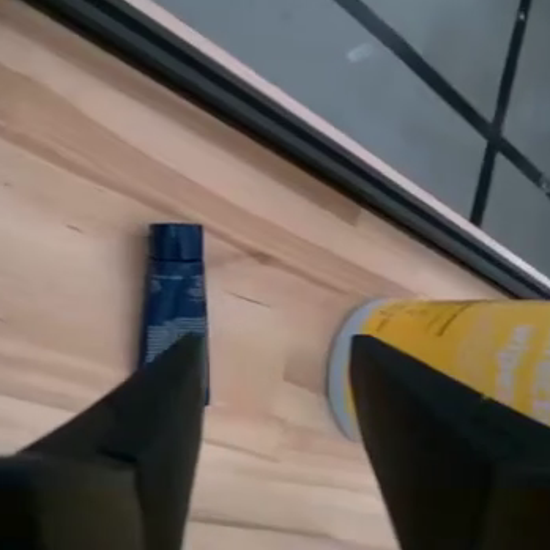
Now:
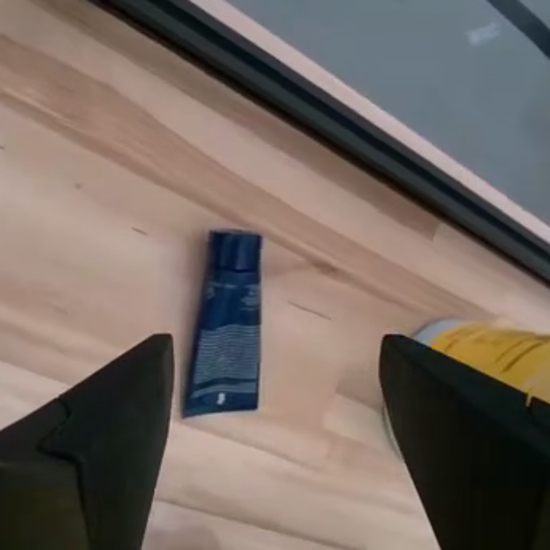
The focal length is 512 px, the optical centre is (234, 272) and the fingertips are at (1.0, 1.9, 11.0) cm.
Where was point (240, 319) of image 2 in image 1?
[188, 311]
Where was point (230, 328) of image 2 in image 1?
[178, 321]
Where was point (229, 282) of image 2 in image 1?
[175, 274]
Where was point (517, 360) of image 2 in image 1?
[447, 325]
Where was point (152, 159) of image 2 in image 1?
[82, 154]
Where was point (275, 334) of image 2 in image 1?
[219, 326]
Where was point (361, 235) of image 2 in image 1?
[292, 223]
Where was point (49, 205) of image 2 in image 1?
out of view
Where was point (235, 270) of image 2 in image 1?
[181, 261]
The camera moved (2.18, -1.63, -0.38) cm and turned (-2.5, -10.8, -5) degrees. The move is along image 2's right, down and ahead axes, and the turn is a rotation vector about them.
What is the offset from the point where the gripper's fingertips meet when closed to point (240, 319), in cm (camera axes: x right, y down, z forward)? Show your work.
Same point in image 1: (188, 311)
Lens distortion: small
Corrected for the turn = (188, 311) rotated by (2.5, 10.8, 5) degrees = (282, 289)
Shift in x = 282 - 240 = 42 px
Pixels from centre = 282 - 234 = 48 px
Depth = (focal length * move right - pixels from centre * move ahead) / shift = (512 * 2.18 - 48 * (-0.38)) / 42 = (1116.16 - (-18.24)) / 42 = 1134.4 / 42 = 27.0 cm
Right of the camera = (x - centre x) * depth / focal length = (240 - 234) * 27.0 / 512 = 0.3 cm
Down from the camera = (y - centre y) * depth / focal length = (319 - 272) * 27.0 / 512 = 2.5 cm
From the fingertips = (right, down, depth) - fingertips = (0.3, 2.5, 27.0) - (1.0, 1.9, 11.0) = (-0.7, 0.6, 16.0) cm
Would the fingertips close on that exact spot? no
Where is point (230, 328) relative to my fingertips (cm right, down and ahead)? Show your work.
Same point in image 1: (178, 321)
Lens distortion: small
Corrected for the turn = (178, 321) rotated by (2.5, 10.8, 5) degrees = (272, 298)
Shift in x = 272 - 230 = 42 px
Pixels from centre = 272 - 234 = 38 px
Depth = (focal length * move right - pixels from centre * move ahead) / shift = (512 * 2.18 - 38 * (-0.38)) / 42 = (1116.16 - (-14.44)) / 42 = 1130.6 / 42 = 26.9 cm
Right of the camera = (x - centre x) * depth / focal length = (230 - 234) * 26.9 / 512 = -0.2 cm
Down from the camera = (y - centre y) * depth / focal length = (328 - 272) * 26.9 / 512 = 2.9 cm
From the fingertips = (right, down, depth) - fingertips = (-0.2, 2.9, 26.9) - (1.0, 1.9, 11.0) = (-1.2, 1.0, 15.9) cm
Would the fingertips close on that exact spot? no
